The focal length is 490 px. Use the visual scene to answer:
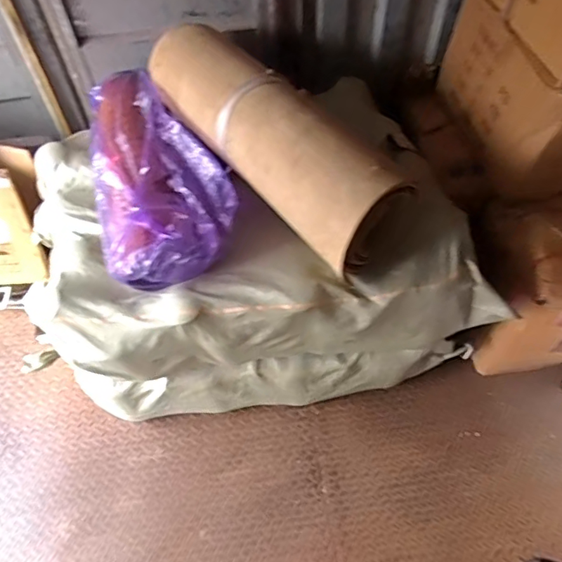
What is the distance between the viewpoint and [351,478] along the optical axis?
1.410m

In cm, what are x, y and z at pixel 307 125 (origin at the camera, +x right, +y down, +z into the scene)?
(5.7, -33.3, 106.2)

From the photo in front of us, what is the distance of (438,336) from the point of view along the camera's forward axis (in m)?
1.291

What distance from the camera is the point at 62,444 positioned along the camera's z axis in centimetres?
146.7

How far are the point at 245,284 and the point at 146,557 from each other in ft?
2.674

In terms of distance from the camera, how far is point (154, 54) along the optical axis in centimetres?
126.4

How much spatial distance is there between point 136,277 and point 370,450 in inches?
34.48

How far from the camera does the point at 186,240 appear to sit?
103.6 centimetres

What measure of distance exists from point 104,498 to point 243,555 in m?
0.434

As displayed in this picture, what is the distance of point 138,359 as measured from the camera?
44.90 inches

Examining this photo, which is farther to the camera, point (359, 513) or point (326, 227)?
point (359, 513)

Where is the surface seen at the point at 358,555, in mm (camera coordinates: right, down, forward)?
(206, 739, 1300)

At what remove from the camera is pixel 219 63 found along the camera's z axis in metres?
1.180

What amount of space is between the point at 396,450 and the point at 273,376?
1.430 ft

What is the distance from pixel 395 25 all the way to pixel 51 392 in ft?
5.093

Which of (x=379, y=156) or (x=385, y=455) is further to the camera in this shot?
(x=385, y=455)

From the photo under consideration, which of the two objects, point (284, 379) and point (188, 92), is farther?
point (284, 379)

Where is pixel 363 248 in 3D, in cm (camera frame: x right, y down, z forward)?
(18.3, -7.1, 109.3)

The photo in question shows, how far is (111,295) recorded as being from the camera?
3.649 feet

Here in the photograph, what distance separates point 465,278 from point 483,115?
44.8 centimetres

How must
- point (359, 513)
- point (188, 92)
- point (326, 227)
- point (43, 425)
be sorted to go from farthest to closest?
point (43, 425) > point (359, 513) > point (188, 92) > point (326, 227)

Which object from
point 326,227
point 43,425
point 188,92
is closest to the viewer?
point 326,227

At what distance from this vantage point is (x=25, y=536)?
1.314m
